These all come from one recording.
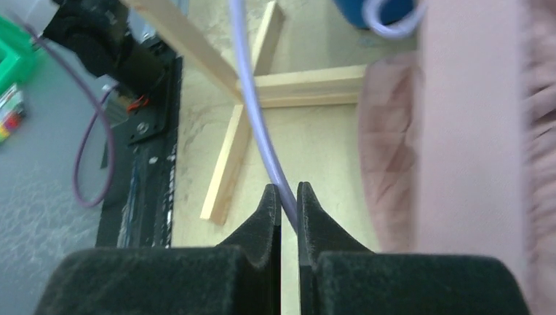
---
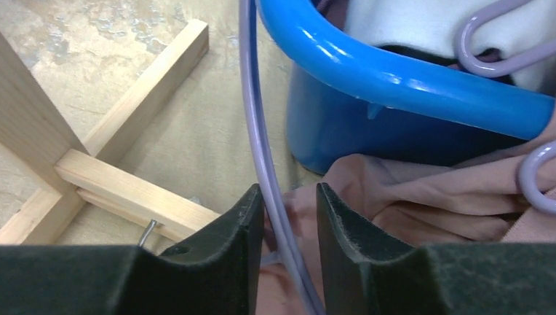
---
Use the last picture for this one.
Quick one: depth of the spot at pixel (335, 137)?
Its depth is about 15.2 centimetres.

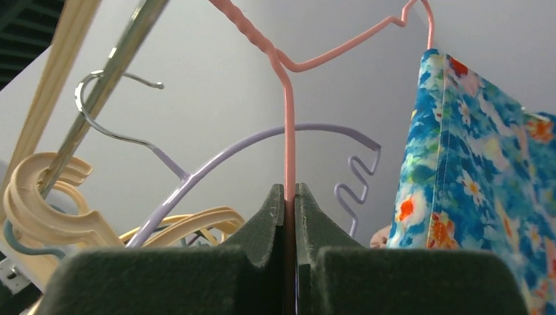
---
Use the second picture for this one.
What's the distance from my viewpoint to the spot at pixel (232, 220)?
About 9.8 centimetres.

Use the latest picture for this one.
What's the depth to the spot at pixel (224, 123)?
I'd estimate 74.0 centimetres.

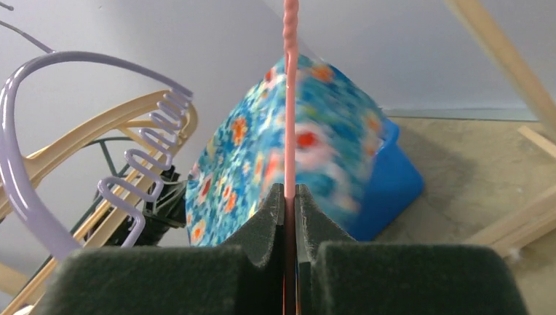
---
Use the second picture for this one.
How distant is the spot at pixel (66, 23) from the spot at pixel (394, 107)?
~25.5 centimetres

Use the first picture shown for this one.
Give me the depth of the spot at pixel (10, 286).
Approximately 42.6 centimetres.

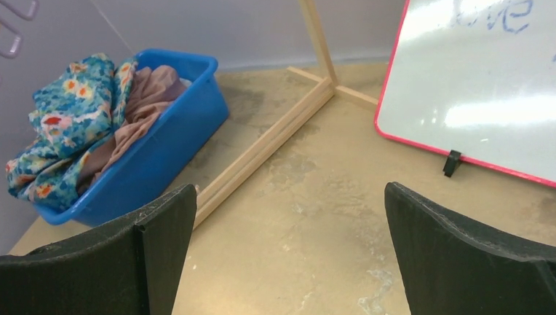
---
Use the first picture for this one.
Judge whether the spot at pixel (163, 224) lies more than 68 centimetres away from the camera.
nope

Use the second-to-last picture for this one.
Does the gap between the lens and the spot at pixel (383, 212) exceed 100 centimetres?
nope

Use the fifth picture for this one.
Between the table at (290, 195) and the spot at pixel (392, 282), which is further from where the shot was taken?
The table at (290, 195), by depth.

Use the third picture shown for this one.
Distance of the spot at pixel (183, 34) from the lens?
The spot at pixel (183, 34) sits about 71.0 centimetres away.

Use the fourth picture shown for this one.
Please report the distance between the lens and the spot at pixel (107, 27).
About 77.0 centimetres from the camera.

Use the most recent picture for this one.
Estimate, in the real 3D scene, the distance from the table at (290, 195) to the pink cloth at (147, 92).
34.2 centimetres or so.

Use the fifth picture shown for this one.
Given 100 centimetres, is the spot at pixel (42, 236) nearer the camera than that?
yep

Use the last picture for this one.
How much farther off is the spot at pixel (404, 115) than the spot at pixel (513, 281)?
Estimated 40.5 centimetres.

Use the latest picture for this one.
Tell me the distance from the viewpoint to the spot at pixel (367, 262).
39.9 centimetres, roughly.

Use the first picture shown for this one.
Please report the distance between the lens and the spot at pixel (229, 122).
The depth is 36.9 centimetres.

